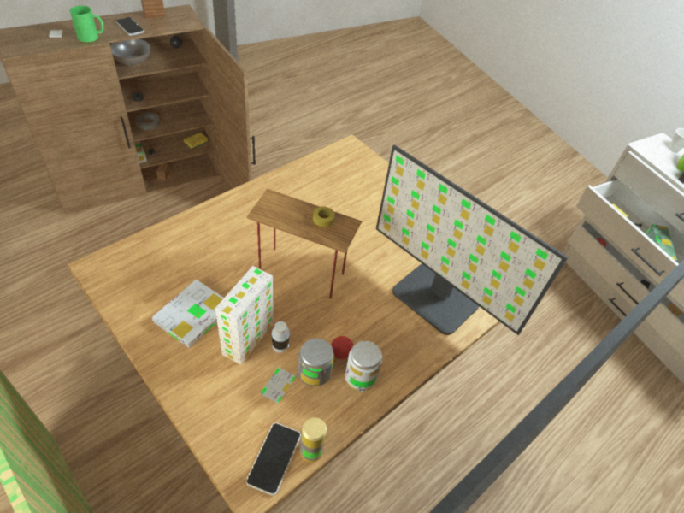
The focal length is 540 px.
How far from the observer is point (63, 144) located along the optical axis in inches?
96.87

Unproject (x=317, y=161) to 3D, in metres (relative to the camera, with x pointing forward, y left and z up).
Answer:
(1.950, 0.088, 0.344)

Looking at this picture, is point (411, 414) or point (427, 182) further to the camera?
point (411, 414)

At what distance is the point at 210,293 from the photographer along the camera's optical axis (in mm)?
1502

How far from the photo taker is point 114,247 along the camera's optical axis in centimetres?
160.6

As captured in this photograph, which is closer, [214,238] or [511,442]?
[511,442]

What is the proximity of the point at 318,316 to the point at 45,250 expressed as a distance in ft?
5.69

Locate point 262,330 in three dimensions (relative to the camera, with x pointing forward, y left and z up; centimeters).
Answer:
(142.7, 21.1, -19.5)

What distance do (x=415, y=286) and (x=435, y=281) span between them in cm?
6.8

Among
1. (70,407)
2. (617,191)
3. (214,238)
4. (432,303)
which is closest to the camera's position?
(432,303)

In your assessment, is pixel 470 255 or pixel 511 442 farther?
pixel 470 255

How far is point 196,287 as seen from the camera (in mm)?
1511

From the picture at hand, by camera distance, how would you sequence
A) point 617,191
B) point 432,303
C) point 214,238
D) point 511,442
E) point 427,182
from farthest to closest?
1. point 617,191
2. point 214,238
3. point 432,303
4. point 427,182
5. point 511,442

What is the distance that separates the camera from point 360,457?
6.808 ft

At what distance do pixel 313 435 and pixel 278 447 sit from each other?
0.15 meters

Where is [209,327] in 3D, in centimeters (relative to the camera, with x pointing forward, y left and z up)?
(145.0, 35.5, -19.2)

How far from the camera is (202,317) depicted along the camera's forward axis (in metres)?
1.45

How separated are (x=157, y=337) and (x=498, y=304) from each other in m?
0.90

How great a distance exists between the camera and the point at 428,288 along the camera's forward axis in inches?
63.05

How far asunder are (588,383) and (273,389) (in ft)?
5.38

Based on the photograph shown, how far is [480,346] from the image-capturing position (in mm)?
2455

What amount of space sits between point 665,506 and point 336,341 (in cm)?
159.1

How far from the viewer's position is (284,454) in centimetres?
124.6
